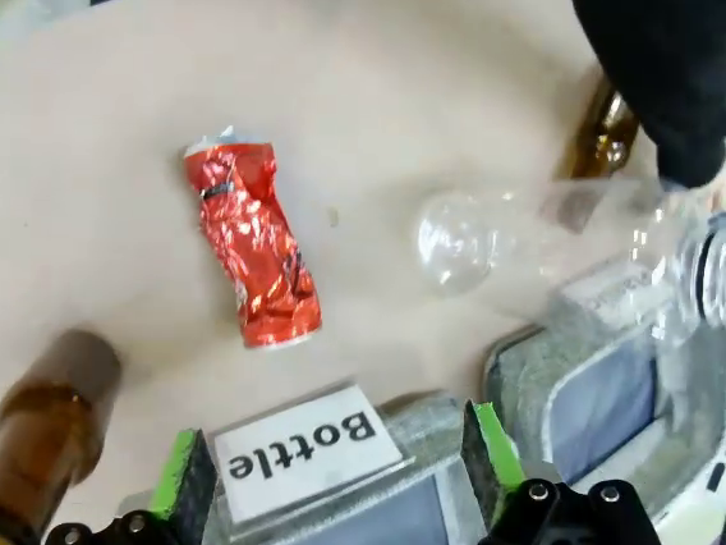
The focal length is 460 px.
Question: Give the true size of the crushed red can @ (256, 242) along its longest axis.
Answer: Around 4.7 inches.

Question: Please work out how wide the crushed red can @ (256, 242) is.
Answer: Around 1.8 inches.

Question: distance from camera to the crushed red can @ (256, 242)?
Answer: Around 10.4 inches.

